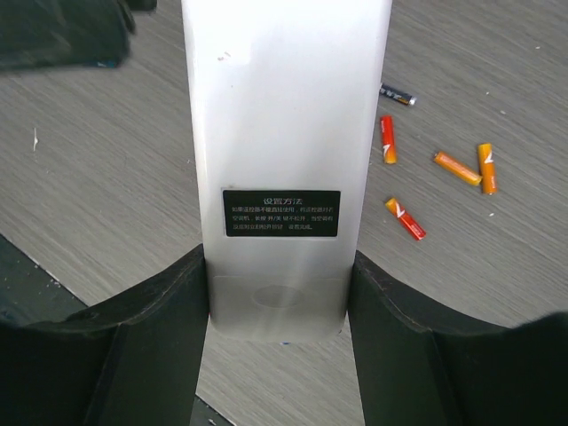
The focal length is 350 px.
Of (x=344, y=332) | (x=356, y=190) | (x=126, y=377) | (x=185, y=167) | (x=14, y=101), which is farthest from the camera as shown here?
(x=14, y=101)

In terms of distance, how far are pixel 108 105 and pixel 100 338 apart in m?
0.35

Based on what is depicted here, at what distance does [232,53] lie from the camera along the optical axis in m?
0.09

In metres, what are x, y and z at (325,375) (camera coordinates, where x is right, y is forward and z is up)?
(0.036, 0.309, -0.146)

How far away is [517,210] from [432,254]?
0.08m

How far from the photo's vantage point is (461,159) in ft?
0.99

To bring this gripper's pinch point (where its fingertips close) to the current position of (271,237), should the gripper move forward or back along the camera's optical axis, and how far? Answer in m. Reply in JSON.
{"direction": "back", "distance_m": 0.034}

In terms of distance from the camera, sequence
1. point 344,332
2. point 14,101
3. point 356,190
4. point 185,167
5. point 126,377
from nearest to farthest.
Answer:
point 126,377 < point 356,190 < point 344,332 < point 185,167 < point 14,101

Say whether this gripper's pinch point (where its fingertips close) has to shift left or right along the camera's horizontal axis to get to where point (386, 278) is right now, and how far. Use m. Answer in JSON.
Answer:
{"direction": "right", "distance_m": 0.033}

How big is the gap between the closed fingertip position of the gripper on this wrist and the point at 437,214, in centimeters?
20.6

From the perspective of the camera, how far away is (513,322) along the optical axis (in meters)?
0.29

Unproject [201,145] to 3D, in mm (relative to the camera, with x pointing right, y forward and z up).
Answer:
(-24, 101, 20)

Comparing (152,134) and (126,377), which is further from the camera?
(152,134)

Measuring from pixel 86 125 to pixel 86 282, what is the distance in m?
0.16

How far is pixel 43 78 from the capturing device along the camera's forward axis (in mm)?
356

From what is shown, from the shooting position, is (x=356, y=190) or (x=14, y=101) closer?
(x=356, y=190)

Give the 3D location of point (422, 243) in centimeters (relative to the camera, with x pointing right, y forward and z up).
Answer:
(12.0, 30.3, -2.7)

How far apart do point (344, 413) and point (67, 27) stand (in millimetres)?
333

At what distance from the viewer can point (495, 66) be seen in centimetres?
30.2

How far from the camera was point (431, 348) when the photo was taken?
0.198 ft

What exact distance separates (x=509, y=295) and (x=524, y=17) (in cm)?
24.3

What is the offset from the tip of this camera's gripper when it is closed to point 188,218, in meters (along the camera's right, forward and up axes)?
(-0.089, 0.181, 0.012)

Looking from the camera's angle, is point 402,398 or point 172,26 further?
point 172,26

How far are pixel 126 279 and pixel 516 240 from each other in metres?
0.36

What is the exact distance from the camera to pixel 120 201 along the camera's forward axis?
0.34 meters

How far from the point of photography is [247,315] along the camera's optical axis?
5.11 inches

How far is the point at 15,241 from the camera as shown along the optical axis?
0.35m
